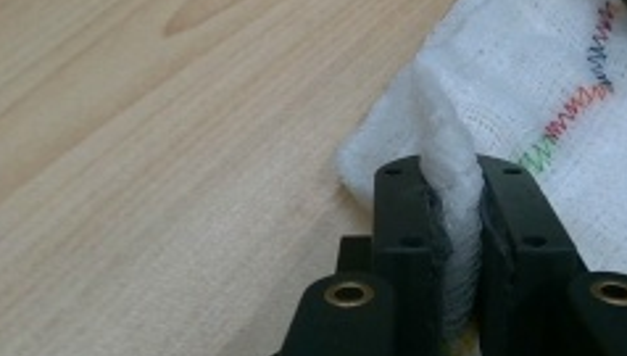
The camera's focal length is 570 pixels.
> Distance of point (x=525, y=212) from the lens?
~7.9 cm
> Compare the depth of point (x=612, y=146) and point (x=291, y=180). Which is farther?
point (x=291, y=180)
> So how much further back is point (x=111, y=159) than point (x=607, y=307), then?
~6.4 cm
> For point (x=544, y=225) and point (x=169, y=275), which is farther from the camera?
point (x=169, y=275)
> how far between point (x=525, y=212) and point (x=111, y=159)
~8.6 cm
